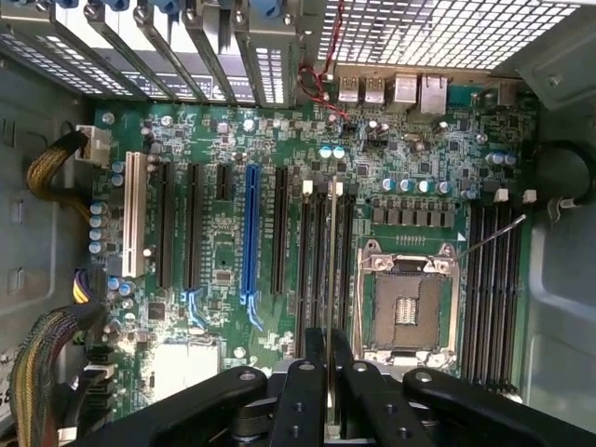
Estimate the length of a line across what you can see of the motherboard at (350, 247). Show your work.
Physical size ~ 31.9 cm
Endpoints: (92, 260), (528, 239)
Size in pixels = sqrt((528 - 92)**2 + (260 - 239)**2) = 437 px
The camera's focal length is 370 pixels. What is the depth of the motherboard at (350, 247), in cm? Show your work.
Depth = focal length * physical size / size in pixels = 370 * 31.9 / 437 = 27.0 cm
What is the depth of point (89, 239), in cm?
26.8
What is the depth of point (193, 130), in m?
0.26
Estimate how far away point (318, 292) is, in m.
0.27
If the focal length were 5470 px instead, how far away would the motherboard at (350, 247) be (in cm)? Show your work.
Depth = focal length * physical size / size in pixels = 5470 * 31.9 / 437 = 399.3 cm
